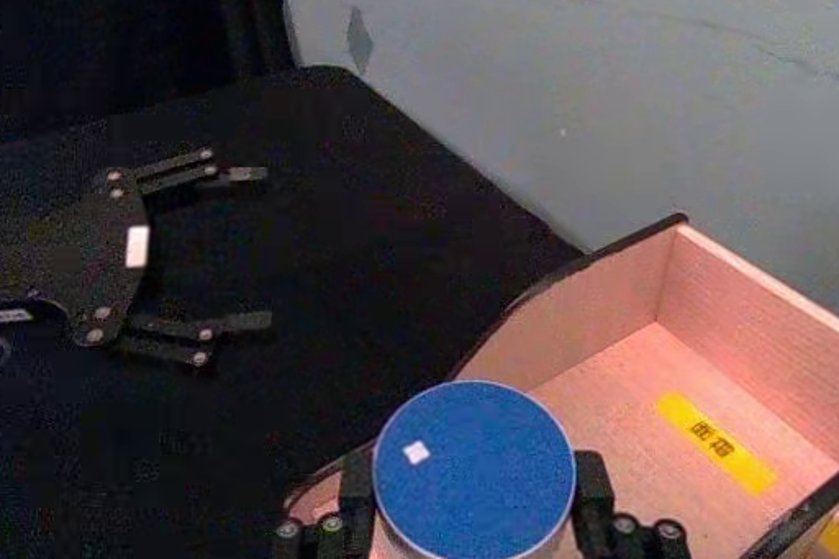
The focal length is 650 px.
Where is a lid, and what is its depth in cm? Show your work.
Pixel: (476, 471)
Opposite edges: (372, 474), (575, 474)
Apparent size = 575 - 372 = 203 px
Physical size ~ 4.7 cm
Depth = focal length * physical size / apparent size = 650 * 4.7 / 203 = 15.0 cm
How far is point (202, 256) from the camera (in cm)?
49.1
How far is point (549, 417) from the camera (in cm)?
15.5
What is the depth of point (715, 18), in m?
0.310
